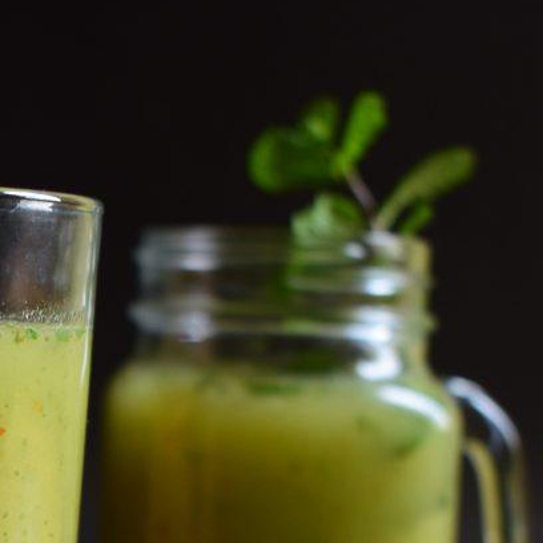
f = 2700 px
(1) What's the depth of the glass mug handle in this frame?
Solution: It's about 67.6 cm away.
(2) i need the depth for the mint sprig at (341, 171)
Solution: Roughly 62.5 cm.
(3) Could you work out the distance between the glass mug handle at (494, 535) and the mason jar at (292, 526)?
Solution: ~8.8 cm
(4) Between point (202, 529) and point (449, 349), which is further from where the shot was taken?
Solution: It would be point (449, 349).
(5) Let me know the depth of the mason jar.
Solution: I'd estimate 60.8 cm.
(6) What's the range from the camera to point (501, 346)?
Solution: Maybe 86.3 cm.
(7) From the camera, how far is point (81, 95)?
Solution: Its depth is about 80.5 cm.
